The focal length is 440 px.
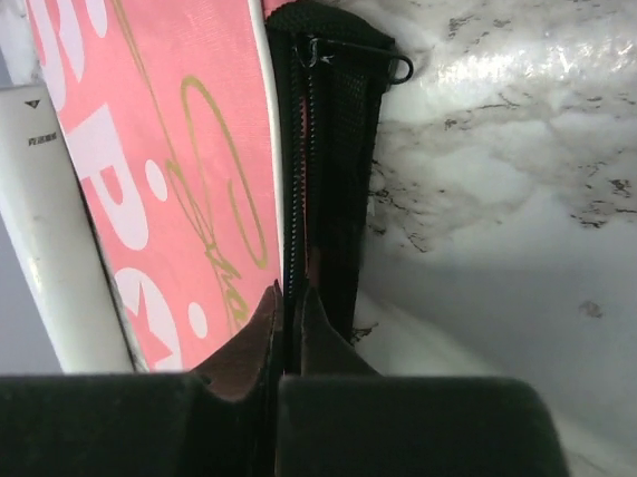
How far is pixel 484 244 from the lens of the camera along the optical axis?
11.4 centimetres

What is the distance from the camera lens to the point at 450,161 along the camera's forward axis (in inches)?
4.45

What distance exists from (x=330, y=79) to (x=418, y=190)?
1.52 inches

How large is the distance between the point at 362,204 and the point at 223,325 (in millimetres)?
94

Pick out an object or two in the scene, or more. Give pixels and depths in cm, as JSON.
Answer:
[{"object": "black zipper strip", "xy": [333, 146], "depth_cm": 12.3}]

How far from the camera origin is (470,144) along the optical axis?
0.11 m

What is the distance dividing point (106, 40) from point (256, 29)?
0.11 meters

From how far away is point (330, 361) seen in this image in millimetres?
84

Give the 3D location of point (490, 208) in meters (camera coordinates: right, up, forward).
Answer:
(0.043, 0.007, 0.109)

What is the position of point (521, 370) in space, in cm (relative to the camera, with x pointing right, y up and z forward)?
(5.5, -3.6, 11.8)

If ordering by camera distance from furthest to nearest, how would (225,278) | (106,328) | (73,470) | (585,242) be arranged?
1. (106,328)
2. (225,278)
3. (585,242)
4. (73,470)

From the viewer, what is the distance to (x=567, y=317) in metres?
0.10

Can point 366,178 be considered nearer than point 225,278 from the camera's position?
Yes

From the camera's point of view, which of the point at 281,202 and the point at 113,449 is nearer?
the point at 113,449

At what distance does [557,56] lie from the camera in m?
0.09

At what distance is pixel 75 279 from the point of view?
16.19 inches

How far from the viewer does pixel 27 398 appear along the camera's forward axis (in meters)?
0.03

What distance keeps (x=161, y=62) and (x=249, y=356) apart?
12.1 centimetres
